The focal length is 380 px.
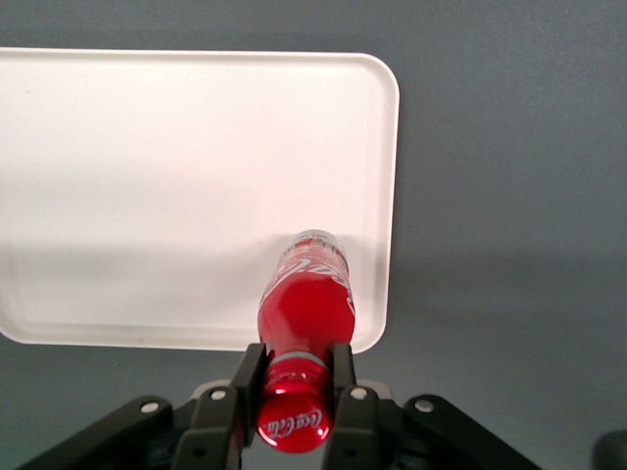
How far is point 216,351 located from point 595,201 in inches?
15.15

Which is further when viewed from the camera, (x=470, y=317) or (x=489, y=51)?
(x=470, y=317)

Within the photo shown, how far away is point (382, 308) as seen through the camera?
1.163 ft

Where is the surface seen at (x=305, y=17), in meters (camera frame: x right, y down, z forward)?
(-0.011, -0.181, 0.310)

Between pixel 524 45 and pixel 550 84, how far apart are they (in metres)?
0.040

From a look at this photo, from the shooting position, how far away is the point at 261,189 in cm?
33.9

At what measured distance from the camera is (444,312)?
365mm

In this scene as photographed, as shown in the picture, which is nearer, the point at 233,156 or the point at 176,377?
the point at 233,156

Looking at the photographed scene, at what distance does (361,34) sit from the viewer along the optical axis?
31.3 centimetres

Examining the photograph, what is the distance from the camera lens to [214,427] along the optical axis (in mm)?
96

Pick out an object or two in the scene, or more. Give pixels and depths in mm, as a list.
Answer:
- tray (147,165): 336 mm
- red coke bottle (306,294): 182 mm

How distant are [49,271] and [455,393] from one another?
417 millimetres

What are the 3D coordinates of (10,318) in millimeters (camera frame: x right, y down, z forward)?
(-303, 82, 367)

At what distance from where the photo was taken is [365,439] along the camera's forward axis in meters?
0.082

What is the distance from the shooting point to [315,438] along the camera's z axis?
0.123 metres

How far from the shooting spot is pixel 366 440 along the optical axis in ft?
0.269

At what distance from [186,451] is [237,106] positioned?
11.52 inches
